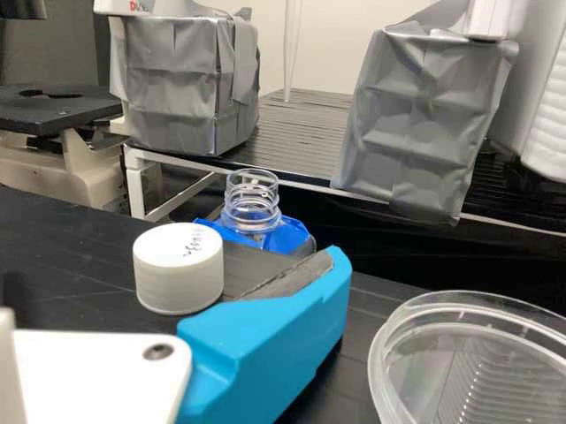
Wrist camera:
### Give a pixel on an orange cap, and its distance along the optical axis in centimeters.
not in this picture

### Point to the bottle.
x=252, y=206

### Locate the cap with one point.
x=179, y=266

